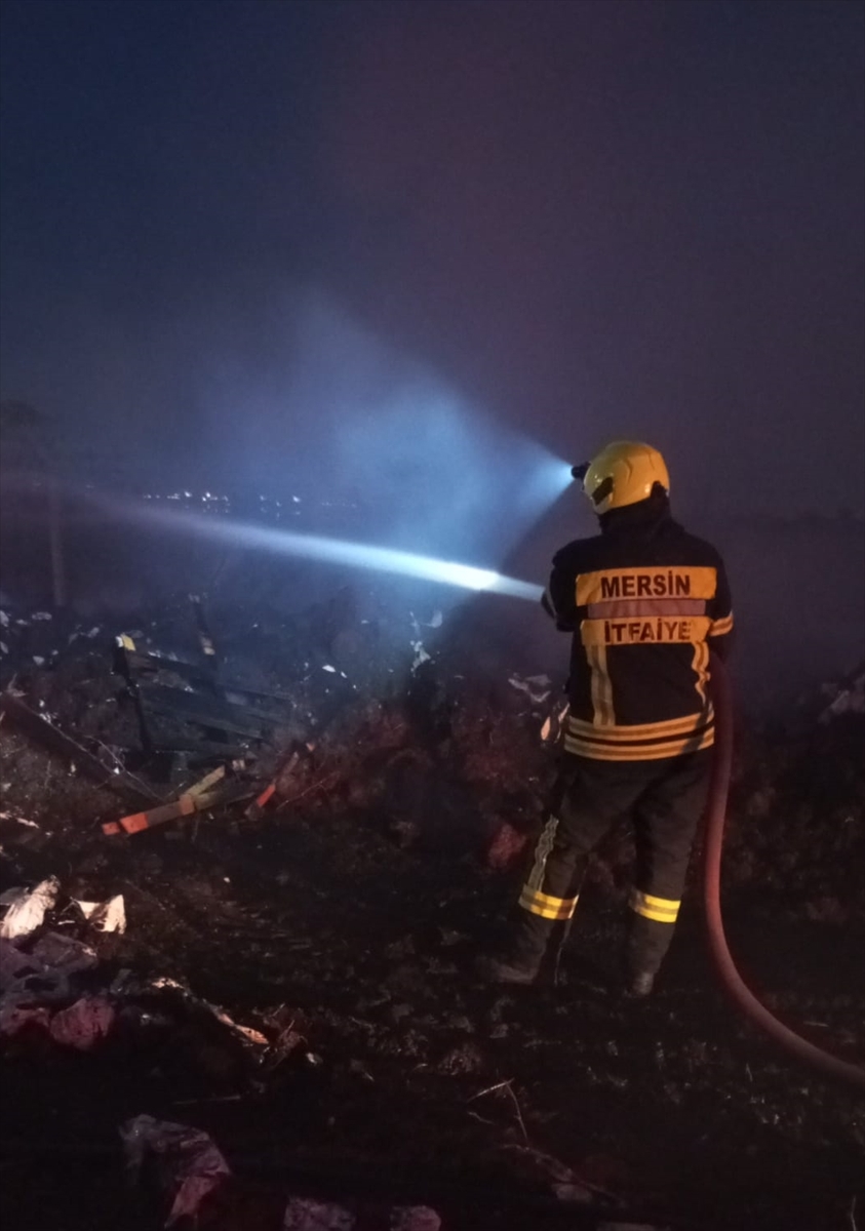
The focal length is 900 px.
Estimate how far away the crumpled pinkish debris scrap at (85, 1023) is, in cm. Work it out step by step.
Opposite edges: (49, 1023), (113, 1023)
Physical span ≈ 19.9 cm
Span in the image = 113 - 49 = 64 px
Depth = focal length × physical span / span in the image = 900 × 19.9 / 64 = 279.8 cm
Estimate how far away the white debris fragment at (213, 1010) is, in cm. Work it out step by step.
Opposite edges: (155, 979), (268, 1048)
Physical span ≈ 43.7 cm
Span in the image = √((268 - 155)² + (1048 - 979)²) = 132 px
Depth = focal length × physical span / span in the image = 900 × 43.7 / 132 = 298.0 cm
